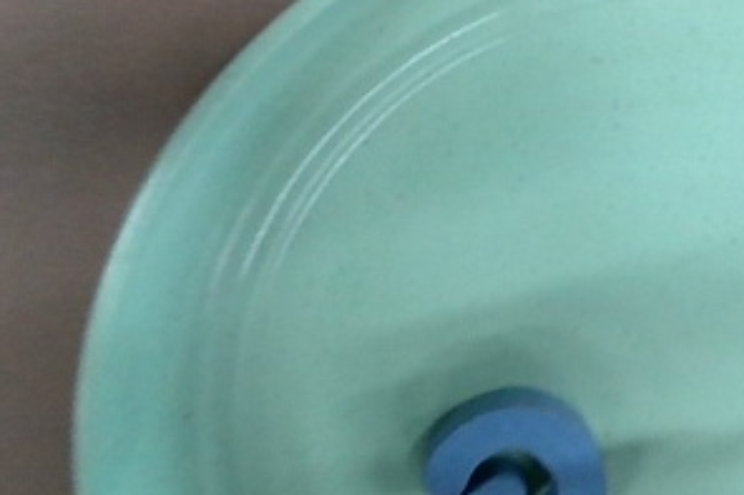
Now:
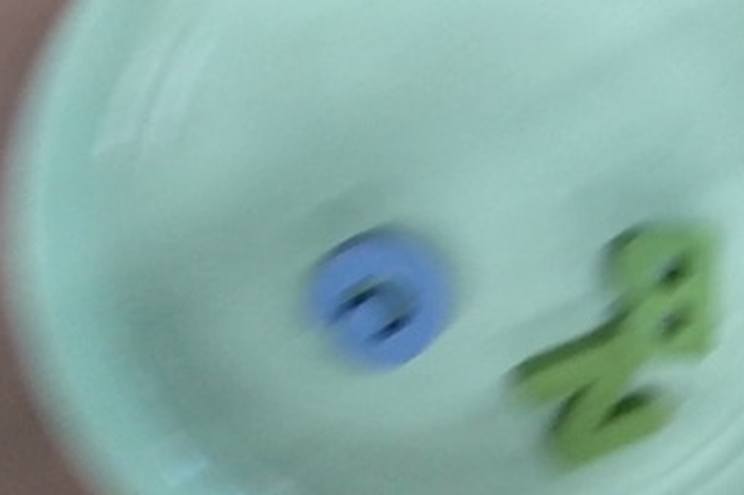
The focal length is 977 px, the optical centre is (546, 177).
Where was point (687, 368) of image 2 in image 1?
out of view
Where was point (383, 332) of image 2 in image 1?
out of view
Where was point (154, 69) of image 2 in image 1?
[315, 130]
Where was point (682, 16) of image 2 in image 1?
out of view
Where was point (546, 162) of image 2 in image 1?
out of view
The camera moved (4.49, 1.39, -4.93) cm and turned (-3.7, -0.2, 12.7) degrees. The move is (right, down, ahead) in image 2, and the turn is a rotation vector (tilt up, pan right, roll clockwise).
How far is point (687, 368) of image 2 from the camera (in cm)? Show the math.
In image 1: out of view, so can't triangulate
Depth ~ 24.3 cm
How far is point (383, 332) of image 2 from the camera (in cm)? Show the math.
In image 1: out of view, so can't triangulate
Depth ~ 23.0 cm
